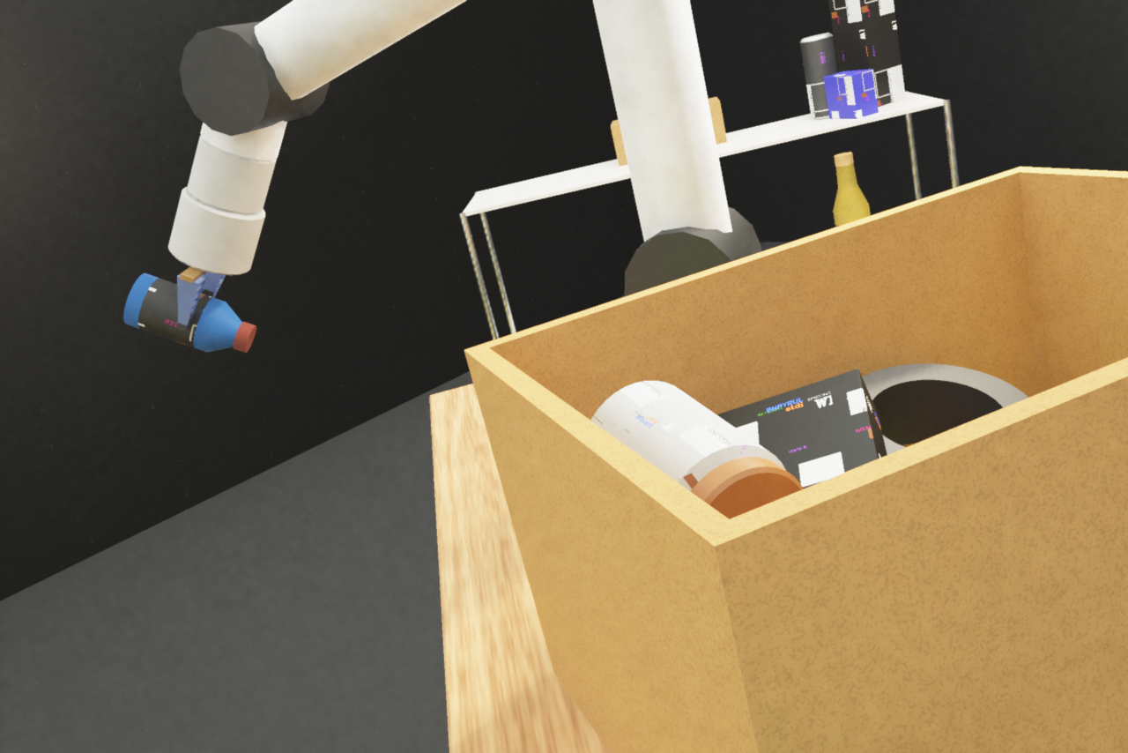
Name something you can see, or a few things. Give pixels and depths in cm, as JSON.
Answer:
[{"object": "bottle", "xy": [205, 323], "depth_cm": 103.9}]

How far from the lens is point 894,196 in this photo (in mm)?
4240

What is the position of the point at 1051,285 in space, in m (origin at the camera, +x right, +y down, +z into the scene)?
(0.325, -0.061, 0.682)

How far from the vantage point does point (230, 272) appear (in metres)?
1.016

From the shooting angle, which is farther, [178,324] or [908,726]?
[178,324]

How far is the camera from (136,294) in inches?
40.58

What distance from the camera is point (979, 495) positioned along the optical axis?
1.123 feet

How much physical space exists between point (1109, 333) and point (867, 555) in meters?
0.412

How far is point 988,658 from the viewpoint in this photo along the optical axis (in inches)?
14.20

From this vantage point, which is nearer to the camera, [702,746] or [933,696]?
[933,696]

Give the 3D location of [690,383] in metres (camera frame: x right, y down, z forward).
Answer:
(0.077, 0.005, 0.626)

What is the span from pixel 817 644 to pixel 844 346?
35.8cm

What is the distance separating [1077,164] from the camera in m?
3.673

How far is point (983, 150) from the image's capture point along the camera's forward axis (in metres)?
3.900

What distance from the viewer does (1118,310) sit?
63.6cm

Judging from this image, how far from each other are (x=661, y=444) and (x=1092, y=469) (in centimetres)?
18.5

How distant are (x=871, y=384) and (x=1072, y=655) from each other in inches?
10.46

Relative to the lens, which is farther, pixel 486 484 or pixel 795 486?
pixel 486 484
